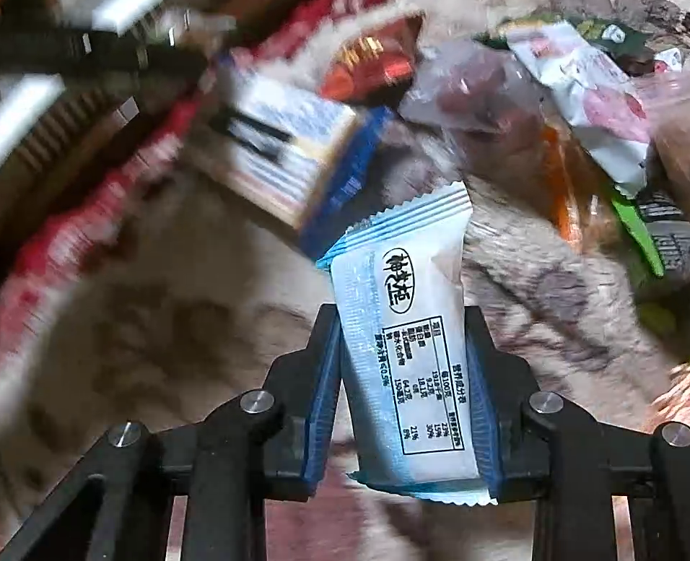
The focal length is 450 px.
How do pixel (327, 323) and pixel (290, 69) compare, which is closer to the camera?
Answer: pixel (327, 323)
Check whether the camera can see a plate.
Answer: no
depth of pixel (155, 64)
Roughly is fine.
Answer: 169 millimetres
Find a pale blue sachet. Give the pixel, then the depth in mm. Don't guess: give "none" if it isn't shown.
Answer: (407, 320), 105 millimetres
